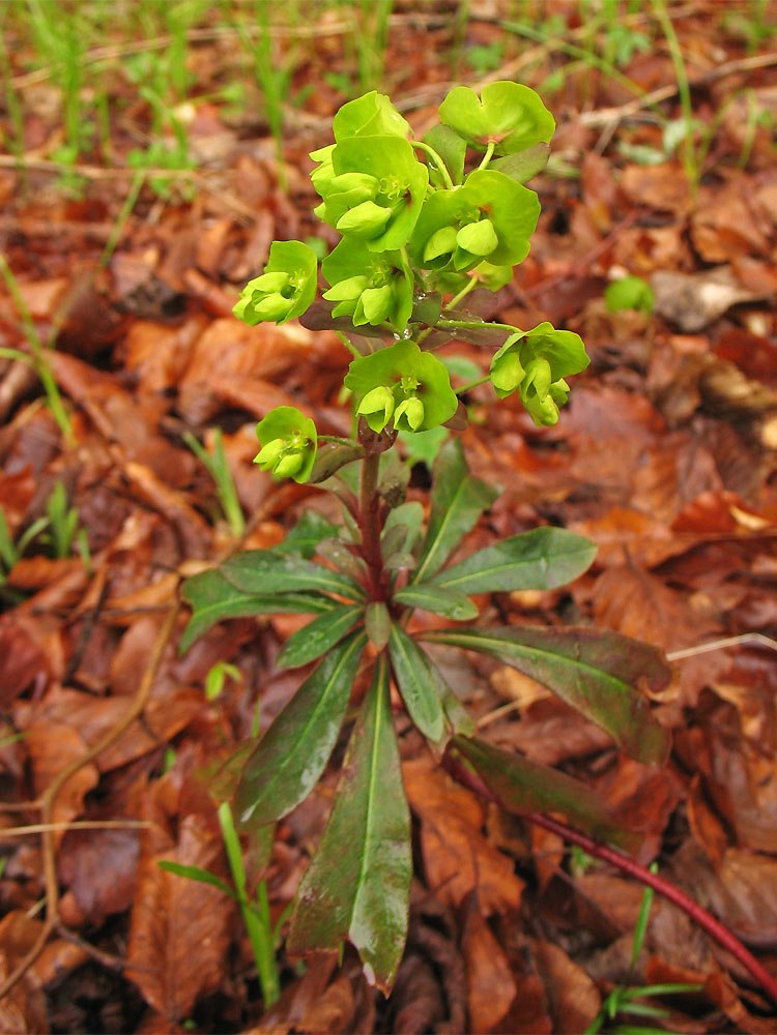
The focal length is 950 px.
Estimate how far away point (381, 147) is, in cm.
14.0
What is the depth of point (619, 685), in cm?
20.3
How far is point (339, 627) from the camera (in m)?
0.207
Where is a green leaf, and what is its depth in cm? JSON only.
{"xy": [361, 854], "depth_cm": 18.8}
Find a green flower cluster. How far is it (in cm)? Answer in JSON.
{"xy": [414, 262], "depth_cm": 15.2}
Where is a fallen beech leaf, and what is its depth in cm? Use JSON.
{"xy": [179, 925], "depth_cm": 22.1}
